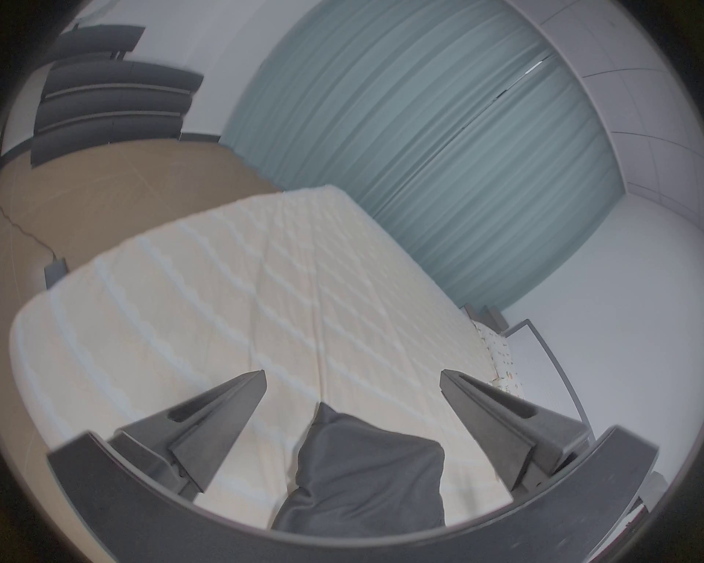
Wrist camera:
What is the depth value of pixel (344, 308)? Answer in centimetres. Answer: about 42.6cm
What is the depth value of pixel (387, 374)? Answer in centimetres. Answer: about 37.8cm
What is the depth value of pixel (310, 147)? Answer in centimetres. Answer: about 133.7cm
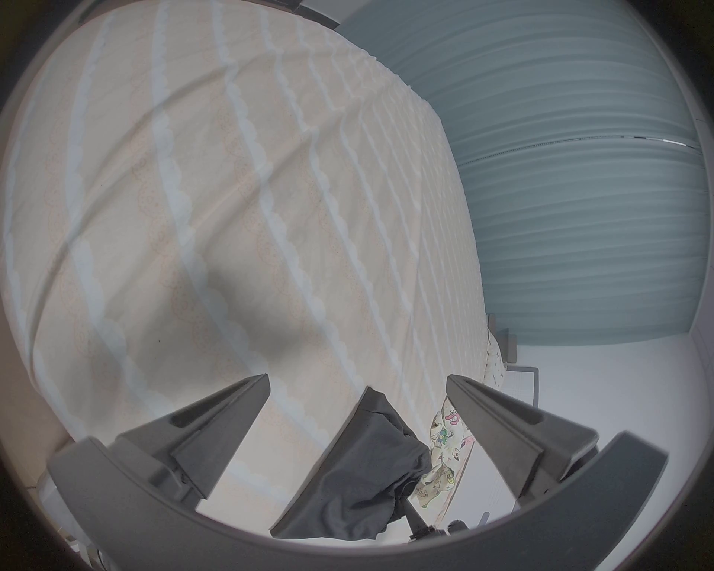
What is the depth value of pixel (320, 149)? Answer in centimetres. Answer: about 19.3cm
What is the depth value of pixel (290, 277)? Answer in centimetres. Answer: about 16.5cm
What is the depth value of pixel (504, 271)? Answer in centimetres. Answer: about 131.3cm
